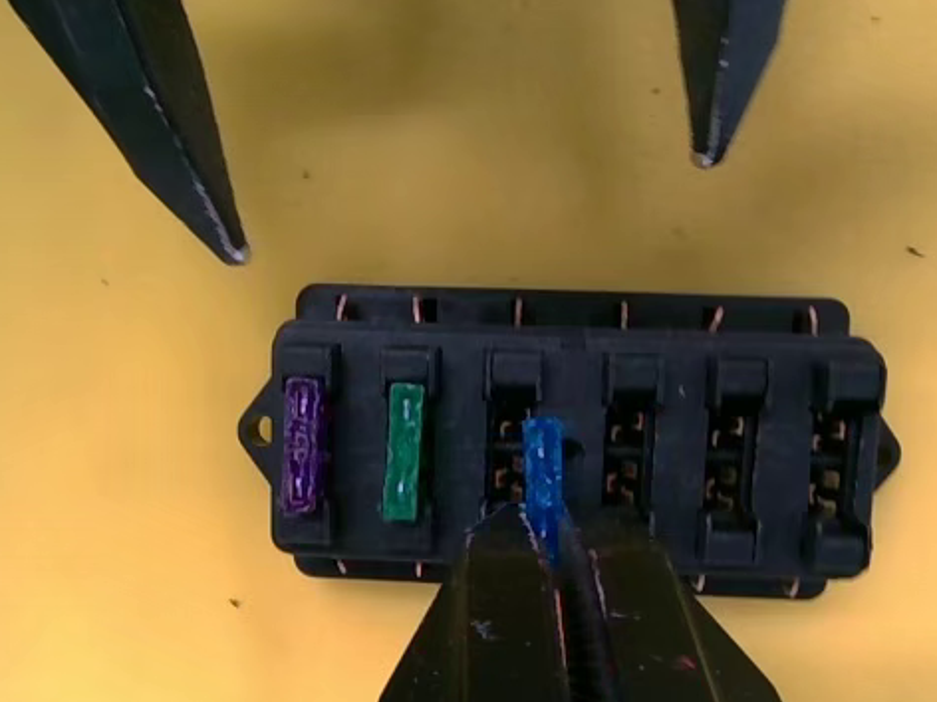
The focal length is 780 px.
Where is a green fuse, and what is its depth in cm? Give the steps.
Location: (403, 453)
Opposite edges: (400, 521), (407, 384)
Size in pixels = sqrt((407 - 400)^2 + (521 - 384)^2) = 137 px
True size ≈ 2.0 cm
Depth = focal length * true size / size in pixels = 780 * 2.0 / 137 = 11.4 cm
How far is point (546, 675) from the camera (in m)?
0.06
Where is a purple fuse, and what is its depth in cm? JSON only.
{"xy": [306, 441], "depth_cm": 11.5}
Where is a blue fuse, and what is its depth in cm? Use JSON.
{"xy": [544, 467], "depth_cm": 10.6}
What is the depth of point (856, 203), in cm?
12.7
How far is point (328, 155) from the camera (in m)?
0.13
